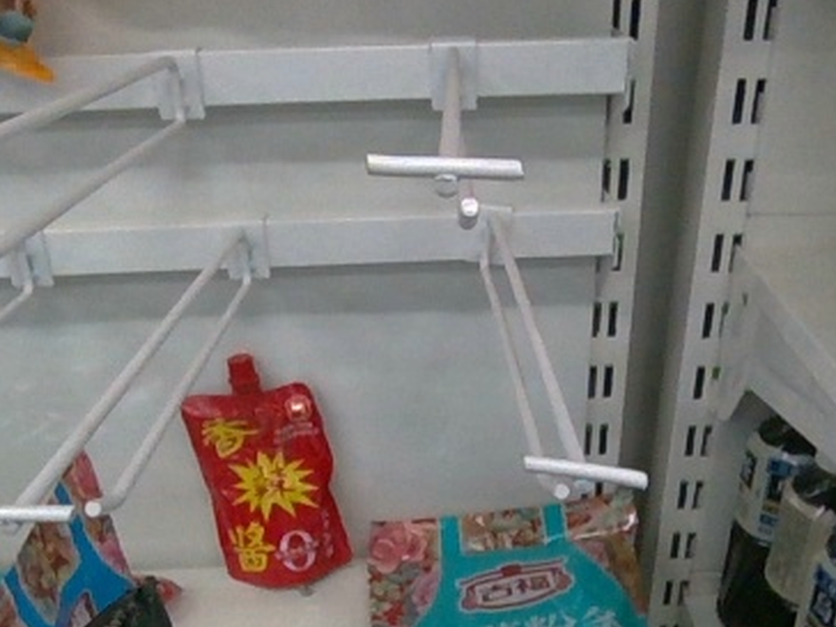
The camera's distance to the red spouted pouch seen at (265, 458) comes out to 65 cm.
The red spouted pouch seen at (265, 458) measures 9 cm across.
